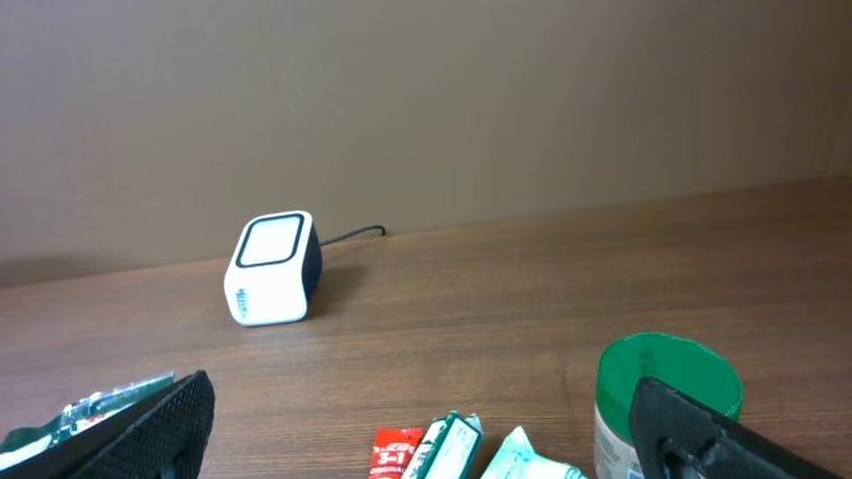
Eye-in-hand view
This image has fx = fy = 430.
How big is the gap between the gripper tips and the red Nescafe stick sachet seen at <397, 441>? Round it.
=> roughly 22 cm
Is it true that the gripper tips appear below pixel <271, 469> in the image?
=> no
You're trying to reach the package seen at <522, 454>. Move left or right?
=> right
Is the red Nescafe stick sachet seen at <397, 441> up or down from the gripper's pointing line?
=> down
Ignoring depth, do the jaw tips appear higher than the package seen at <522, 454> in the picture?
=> yes
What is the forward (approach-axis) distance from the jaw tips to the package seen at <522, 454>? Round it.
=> roughly 11 cm
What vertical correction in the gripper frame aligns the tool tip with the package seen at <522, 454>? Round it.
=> down 15 cm
